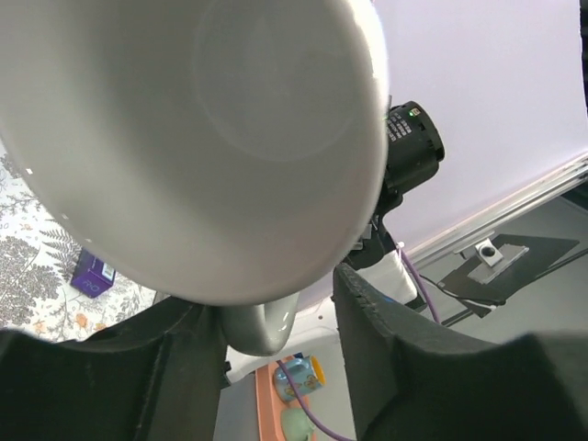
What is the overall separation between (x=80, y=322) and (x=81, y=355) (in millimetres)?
570

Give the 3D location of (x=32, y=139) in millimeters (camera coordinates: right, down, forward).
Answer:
(-60, -20, 84)

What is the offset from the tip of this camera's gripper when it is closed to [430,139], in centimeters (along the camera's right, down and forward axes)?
(11.2, -8.3, 12.6)

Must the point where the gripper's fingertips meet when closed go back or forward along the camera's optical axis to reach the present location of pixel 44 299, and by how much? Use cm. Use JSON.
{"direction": "forward", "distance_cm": 34.1}

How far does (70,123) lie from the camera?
92mm

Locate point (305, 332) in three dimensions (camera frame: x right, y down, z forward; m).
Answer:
(0.027, 0.158, 0.525)

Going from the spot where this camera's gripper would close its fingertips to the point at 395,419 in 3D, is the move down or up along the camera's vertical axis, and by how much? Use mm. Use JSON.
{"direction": "down", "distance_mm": 20}

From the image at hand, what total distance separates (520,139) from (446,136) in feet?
0.567

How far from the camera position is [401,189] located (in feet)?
1.022

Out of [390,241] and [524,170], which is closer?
[390,241]

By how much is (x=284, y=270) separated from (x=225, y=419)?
73.0cm

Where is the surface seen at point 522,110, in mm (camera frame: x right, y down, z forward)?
(474, -228, 717)

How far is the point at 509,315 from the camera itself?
2.060 metres

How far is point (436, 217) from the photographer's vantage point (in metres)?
0.818

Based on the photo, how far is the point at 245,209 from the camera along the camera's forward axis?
10.5 cm

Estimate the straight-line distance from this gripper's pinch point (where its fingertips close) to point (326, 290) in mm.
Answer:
738

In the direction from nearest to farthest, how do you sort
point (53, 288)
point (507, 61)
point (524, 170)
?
point (53, 288) < point (507, 61) < point (524, 170)

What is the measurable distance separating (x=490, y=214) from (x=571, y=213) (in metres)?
2.207

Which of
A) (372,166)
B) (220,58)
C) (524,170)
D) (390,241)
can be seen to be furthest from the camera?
(524,170)

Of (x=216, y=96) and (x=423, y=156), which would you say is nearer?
(x=216, y=96)

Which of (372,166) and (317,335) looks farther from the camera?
(317,335)

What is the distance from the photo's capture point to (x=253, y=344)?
4.58 inches

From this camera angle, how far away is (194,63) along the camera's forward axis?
0.360ft

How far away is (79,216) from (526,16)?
805 millimetres

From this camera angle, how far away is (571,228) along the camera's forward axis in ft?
7.631

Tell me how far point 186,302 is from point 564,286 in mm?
2614

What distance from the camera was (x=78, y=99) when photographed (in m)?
0.093
